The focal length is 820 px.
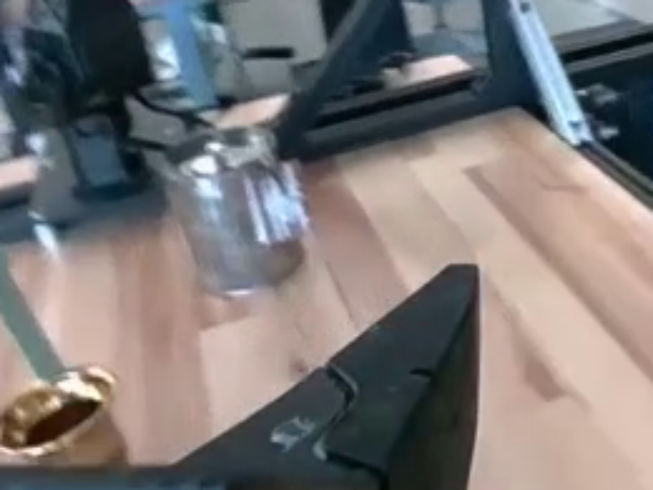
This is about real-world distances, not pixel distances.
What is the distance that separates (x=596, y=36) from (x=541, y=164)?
0.25m

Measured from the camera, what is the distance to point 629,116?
778mm

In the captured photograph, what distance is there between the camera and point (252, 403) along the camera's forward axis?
19.02 inches

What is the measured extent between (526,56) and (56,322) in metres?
0.43

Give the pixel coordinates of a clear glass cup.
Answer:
(239, 209)

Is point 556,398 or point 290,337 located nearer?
point 556,398

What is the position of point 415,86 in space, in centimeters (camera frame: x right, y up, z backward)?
(8.8, 15.6, -79.5)

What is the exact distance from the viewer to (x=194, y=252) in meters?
0.58

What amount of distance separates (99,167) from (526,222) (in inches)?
13.85

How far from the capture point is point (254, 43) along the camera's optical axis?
3280 millimetres

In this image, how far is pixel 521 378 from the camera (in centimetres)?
44.4

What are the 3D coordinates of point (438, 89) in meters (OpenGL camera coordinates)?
(0.109, 0.152, -0.784)

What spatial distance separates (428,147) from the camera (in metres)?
0.72

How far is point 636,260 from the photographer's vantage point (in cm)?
51.1

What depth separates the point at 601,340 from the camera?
453mm

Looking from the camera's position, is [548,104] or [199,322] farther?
[548,104]

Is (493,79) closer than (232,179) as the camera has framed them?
No

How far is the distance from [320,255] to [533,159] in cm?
19.8
